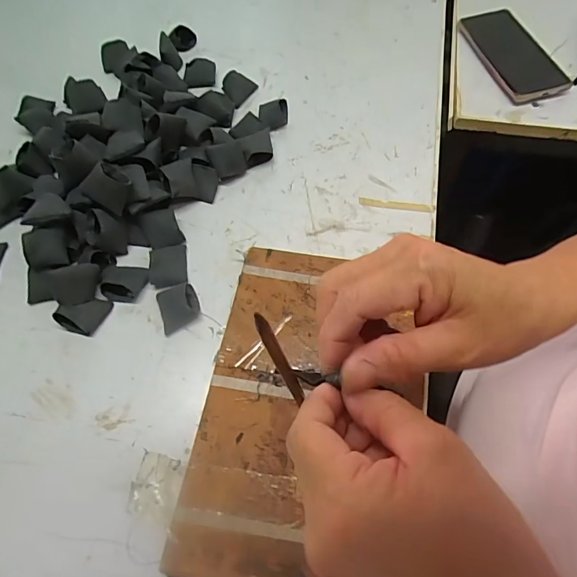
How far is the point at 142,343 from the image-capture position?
397 mm

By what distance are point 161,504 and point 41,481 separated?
10.2 cm

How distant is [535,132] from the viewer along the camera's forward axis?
47.9cm

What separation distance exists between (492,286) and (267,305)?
0.238 meters

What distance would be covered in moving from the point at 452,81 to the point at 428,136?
101 millimetres

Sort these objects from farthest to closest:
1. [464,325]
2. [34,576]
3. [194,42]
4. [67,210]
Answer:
[194,42] → [67,210] → [34,576] → [464,325]

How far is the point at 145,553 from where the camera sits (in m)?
0.323

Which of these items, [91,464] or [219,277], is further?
[219,277]

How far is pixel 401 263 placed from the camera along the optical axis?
0.593ft

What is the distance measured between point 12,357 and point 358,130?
1.414 ft

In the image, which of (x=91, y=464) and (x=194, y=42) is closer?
(x=91, y=464)

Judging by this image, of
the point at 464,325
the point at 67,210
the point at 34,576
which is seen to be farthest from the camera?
the point at 67,210

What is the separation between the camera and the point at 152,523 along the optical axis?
33.1cm

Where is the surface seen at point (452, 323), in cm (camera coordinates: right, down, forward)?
(7.2, 1.5, 18.0)

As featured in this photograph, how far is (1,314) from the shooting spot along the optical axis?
424mm

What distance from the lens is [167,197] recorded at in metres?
0.435

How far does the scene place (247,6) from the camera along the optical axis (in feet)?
2.021

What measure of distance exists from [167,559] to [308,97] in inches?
19.56

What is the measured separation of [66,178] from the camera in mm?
416

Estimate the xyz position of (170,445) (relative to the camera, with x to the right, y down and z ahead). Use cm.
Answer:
(-9.7, 13.0, 35.5)

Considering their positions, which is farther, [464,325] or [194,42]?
[194,42]

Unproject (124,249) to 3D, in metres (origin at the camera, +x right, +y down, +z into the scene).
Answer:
(-0.166, -0.040, 0.435)

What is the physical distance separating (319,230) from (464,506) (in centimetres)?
32.3
